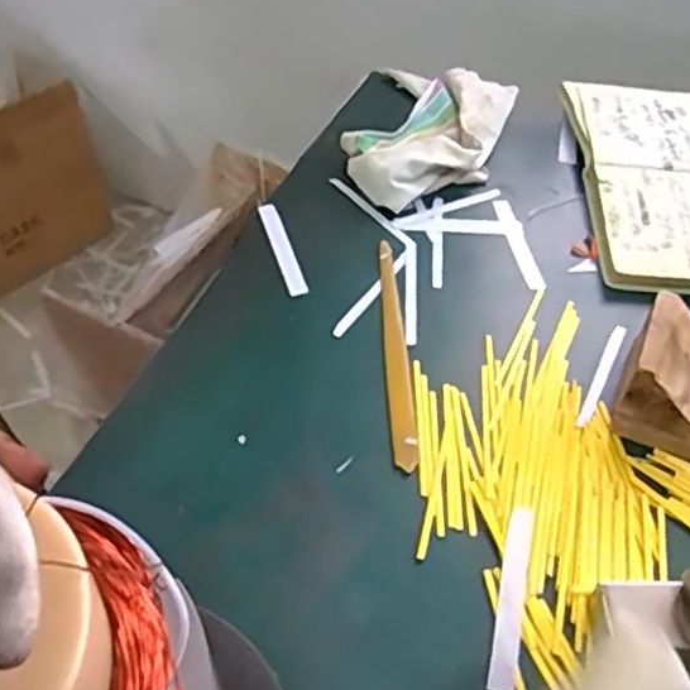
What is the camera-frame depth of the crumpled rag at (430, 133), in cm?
73.0
